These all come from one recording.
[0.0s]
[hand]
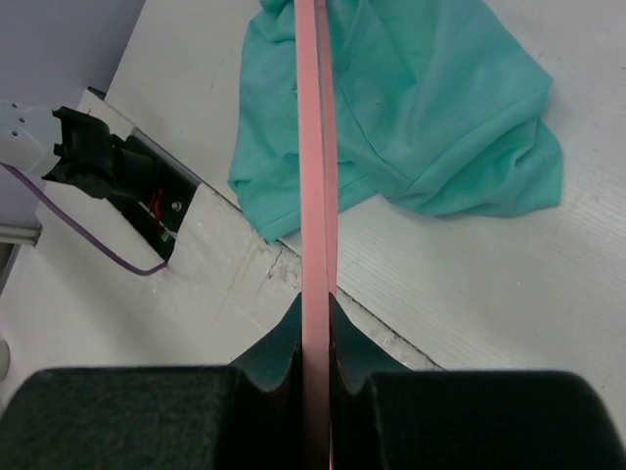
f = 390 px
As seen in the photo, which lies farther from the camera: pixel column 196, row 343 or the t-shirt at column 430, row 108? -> Pixel column 196, row 343.
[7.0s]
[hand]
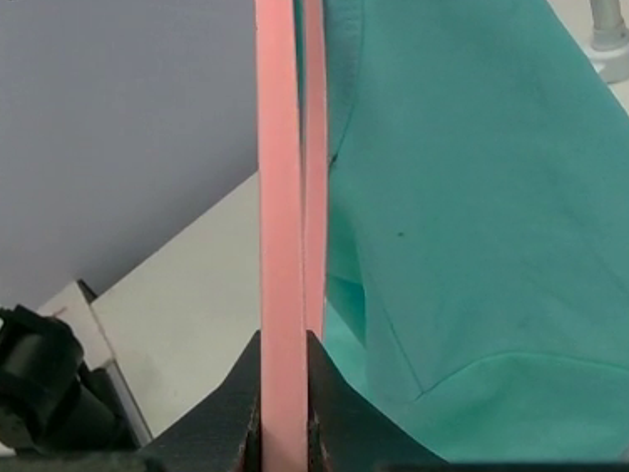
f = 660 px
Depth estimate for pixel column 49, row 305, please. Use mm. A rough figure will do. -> Roughly 802 millimetres.
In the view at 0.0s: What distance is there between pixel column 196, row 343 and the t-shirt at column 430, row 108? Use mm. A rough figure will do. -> Roughly 383 millimetres.
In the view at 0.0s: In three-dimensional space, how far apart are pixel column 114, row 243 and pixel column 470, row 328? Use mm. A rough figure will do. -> Roughly 540 millimetres.
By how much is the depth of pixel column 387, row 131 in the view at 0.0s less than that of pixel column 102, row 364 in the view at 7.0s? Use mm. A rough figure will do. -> 305 millimetres.
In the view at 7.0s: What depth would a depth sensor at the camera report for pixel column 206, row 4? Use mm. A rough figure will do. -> Roughly 781 millimetres.
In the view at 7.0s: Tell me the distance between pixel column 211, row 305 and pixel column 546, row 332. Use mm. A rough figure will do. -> Roughly 424 millimetres.
